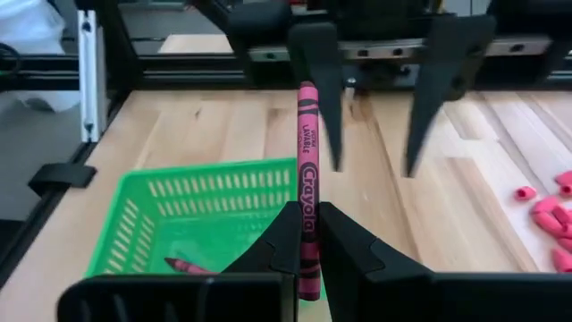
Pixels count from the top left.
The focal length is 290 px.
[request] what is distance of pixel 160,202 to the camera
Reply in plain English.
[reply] In this image, the depth of pixel 160,202 is roughly 24.8 cm.
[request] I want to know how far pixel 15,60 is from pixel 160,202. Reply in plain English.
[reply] The segment joining pixel 15,60 and pixel 160,202 has a length of 36.9 cm.
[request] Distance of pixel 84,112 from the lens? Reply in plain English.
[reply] From the lens, pixel 84,112 is about 33.3 cm away.
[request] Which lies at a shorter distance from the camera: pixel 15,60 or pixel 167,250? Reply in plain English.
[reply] Of pixel 15,60 and pixel 167,250, the shallower in depth is pixel 167,250.
